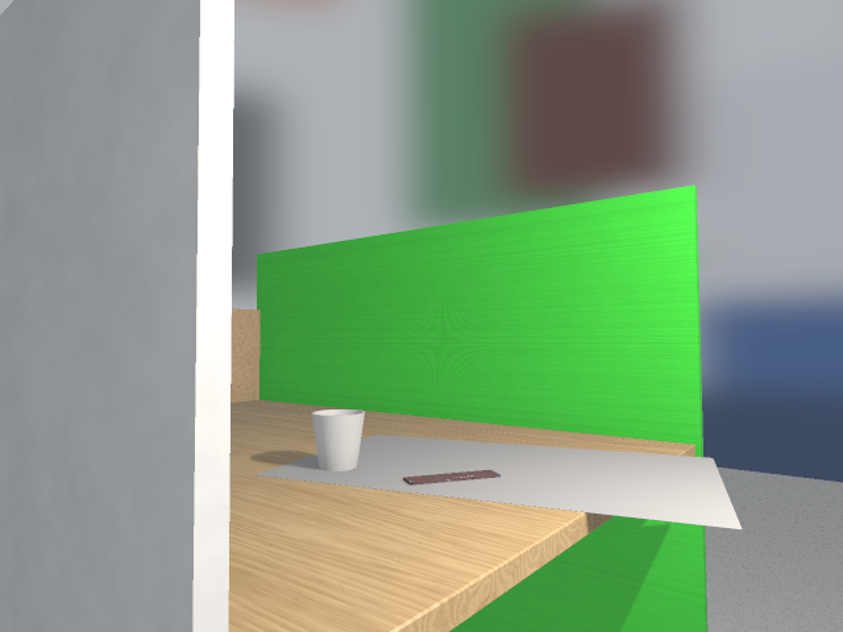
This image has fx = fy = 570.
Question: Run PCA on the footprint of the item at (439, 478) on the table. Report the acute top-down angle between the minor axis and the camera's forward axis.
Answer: 19 degrees

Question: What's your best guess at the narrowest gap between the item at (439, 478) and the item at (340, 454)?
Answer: 0.108 m

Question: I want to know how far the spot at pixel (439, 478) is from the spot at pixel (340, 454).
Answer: 0.170 m

